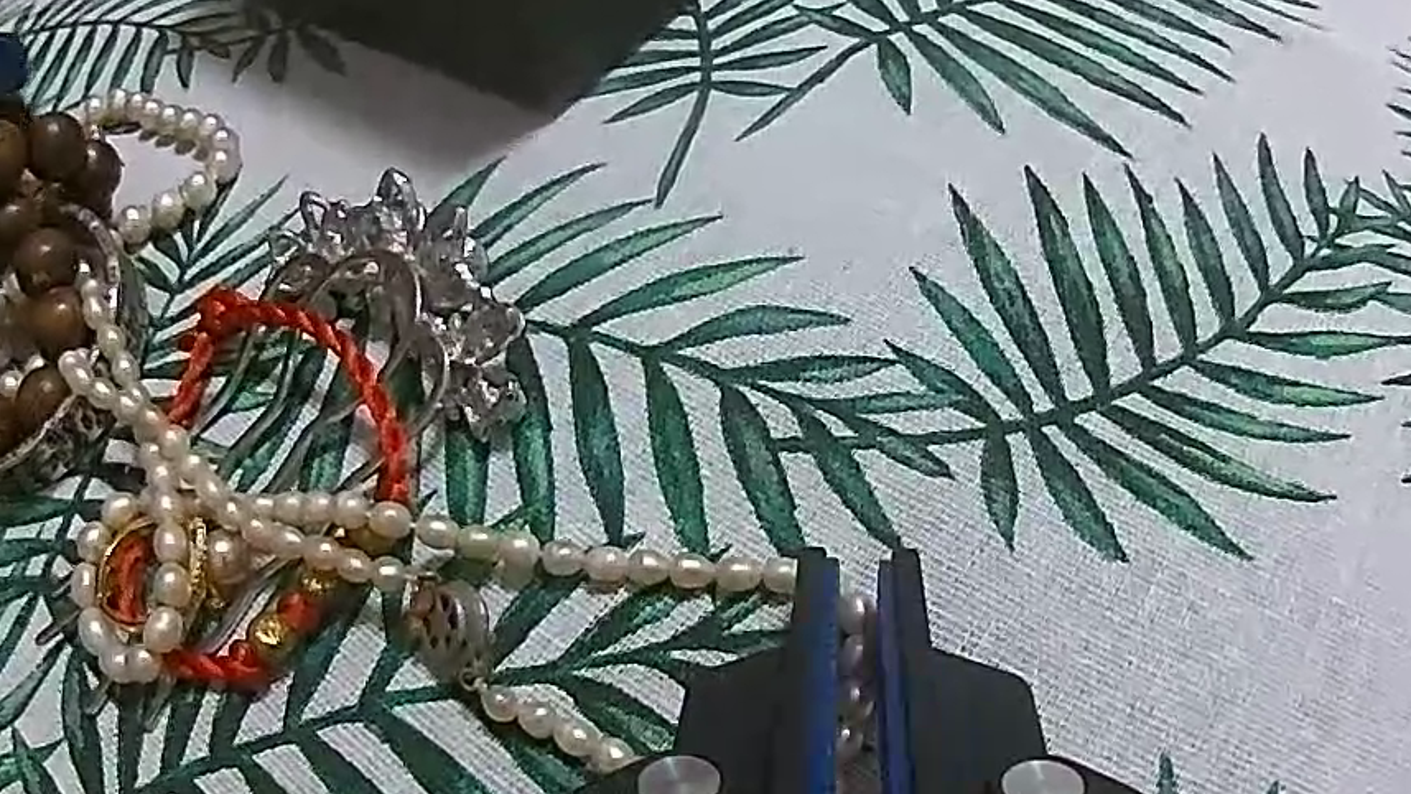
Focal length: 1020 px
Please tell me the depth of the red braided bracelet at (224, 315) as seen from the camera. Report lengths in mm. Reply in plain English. The red braided bracelet at (224, 315) lies at roughly 149 millimeters from the camera.
